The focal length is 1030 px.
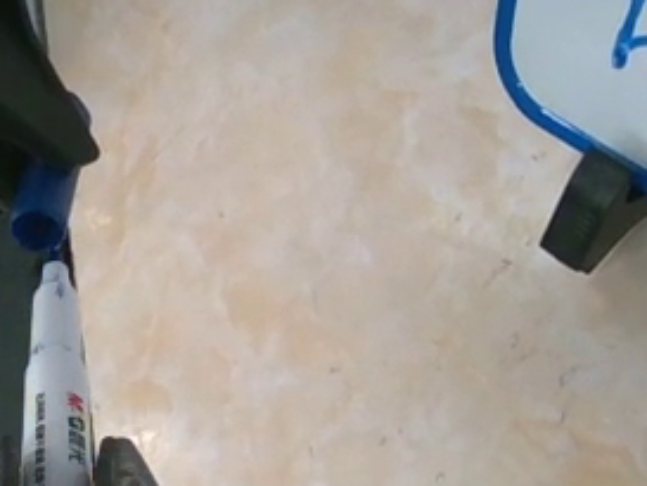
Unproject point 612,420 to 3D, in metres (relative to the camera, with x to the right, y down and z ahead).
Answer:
(0.075, 0.048, 0.295)

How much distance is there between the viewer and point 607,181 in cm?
27.6

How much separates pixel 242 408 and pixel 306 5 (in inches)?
6.20

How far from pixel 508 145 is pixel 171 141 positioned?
145 millimetres

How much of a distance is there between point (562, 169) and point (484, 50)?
0.174 feet

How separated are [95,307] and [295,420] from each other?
0.115m

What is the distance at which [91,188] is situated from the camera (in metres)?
0.443

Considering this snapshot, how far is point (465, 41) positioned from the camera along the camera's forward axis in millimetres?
363

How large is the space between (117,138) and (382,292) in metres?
0.158

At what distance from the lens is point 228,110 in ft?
1.350

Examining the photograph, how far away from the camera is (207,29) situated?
1.424ft

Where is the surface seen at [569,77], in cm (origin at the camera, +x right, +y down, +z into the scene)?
(6.2, -4.3, 29.2)

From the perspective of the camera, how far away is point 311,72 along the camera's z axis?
39.4 cm

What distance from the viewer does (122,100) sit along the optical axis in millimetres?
450

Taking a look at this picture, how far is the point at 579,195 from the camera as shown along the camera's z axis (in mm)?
281

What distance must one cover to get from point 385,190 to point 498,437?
0.094 meters

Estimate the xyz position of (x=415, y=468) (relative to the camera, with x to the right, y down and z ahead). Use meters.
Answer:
(0.027, 0.069, 0.320)

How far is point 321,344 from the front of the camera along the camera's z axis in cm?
35.2
